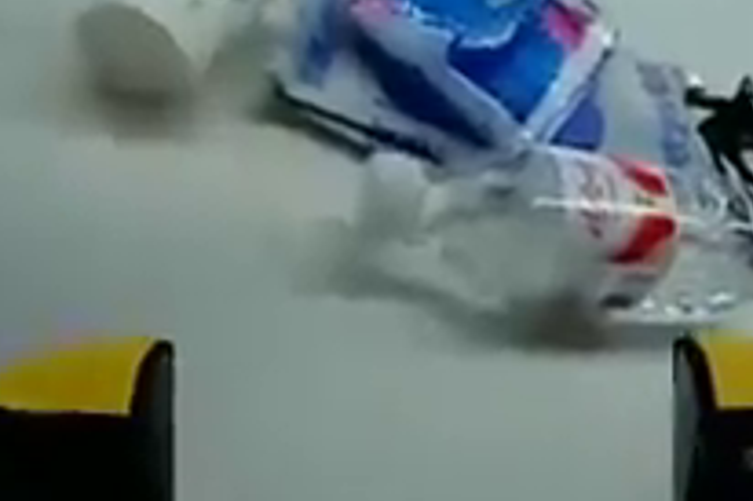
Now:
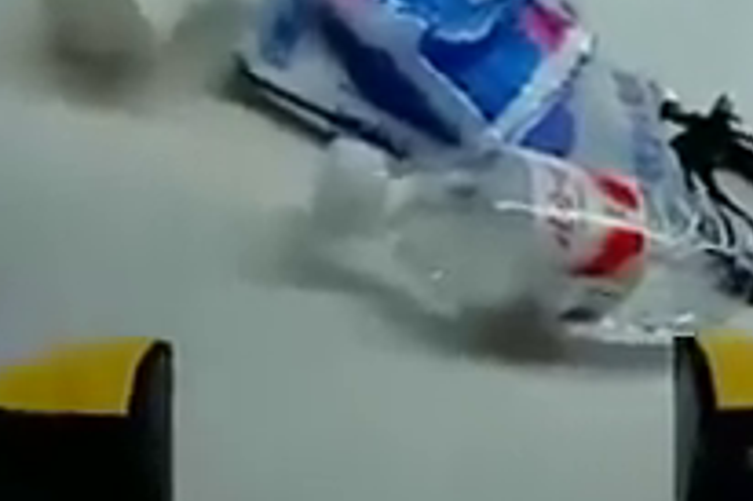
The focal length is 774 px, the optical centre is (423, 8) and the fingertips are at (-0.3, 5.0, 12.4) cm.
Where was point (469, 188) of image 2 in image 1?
[505, 188]
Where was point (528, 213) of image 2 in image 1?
[560, 208]
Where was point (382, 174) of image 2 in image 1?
[420, 182]
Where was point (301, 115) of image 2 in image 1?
[340, 131]
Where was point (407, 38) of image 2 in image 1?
[434, 49]
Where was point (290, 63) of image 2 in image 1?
[326, 83]
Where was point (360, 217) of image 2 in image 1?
[399, 225]
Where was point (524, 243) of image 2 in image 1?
[561, 236]
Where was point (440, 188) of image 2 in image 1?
[476, 190]
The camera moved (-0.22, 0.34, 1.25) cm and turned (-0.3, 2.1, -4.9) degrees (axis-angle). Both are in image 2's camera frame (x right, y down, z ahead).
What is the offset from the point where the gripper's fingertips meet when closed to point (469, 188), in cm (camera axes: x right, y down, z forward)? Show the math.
Same point in image 1: (505, 188)
Lens distortion: small
Corrected for the turn = (505, 188) rotated by (0.3, -2.1, 4.9) degrees = (461, 188)
Shift in x = 461 − 469 = -8 px, too small to triangulate
Estimated depth ≈ 25.6 cm
Right of the camera = (x − centre x) × depth ÷ focal length = (469 − 423) × 25.6 ÷ 774 = 1.5 cm
Down from the camera = (y − centre y) × depth ÷ focal length = (188 − 8) × 25.6 ÷ 774 = 6.0 cm
From the fingertips = (right, down, depth) − fingertips = (1.5, 6.0, 25.6) − (-0.3, 5.0, 12.4) = (1.8, 1.0, 13.2) cm
Would the fingertips close on that exact spot? no
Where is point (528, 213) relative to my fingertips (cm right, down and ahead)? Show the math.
Same point in image 1: (560, 208)
Lens distortion: too large to triangulate
Estimated depth ≈ 24.6 cm
Right of the camera ≈ 3.4 cm
Down from the camera ≈ 6.7 cm
From the fingertips = (right, down, depth) − fingertips = (3.4, 6.7, 24.6) − (-0.3, 5.0, 12.4) = (3.7, 1.7, 12.2) cm
Would the fingertips close on that exact spot? no
